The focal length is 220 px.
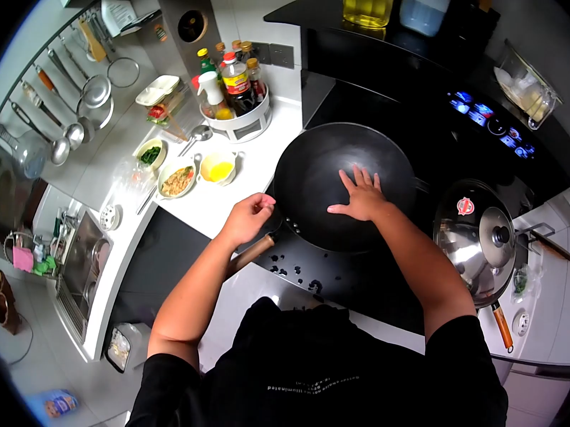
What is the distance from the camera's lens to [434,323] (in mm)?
245

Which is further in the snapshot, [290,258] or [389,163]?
[290,258]

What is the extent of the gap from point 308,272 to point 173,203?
54.1 centimetres

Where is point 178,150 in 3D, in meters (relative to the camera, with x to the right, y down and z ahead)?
(-0.449, -0.259, 0.812)

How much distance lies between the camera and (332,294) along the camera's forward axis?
0.61m

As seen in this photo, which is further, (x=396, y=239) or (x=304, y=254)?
(x=304, y=254)

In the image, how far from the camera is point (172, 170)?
738 millimetres

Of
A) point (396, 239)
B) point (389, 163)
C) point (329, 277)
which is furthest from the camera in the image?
point (329, 277)

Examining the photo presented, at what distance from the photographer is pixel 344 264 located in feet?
2.03

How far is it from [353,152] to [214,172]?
1.553 feet

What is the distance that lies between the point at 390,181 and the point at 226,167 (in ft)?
1.77

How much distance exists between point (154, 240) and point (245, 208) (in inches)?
48.75

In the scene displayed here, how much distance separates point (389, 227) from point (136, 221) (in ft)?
2.80

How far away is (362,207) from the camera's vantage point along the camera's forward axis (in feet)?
1.45

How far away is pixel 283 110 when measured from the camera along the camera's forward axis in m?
0.81

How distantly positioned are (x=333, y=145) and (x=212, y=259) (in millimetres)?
464

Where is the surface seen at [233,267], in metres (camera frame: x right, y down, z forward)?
(-0.109, 0.113, 0.443)

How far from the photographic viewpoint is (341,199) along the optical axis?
626 millimetres

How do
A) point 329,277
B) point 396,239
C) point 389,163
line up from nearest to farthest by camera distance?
point 396,239 < point 389,163 < point 329,277

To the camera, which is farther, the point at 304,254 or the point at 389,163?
the point at 304,254

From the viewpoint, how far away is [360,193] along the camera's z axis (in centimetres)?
45.7

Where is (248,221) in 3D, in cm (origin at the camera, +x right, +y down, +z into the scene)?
(-6.6, 1.4, 39.3)

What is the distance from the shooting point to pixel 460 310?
218 mm
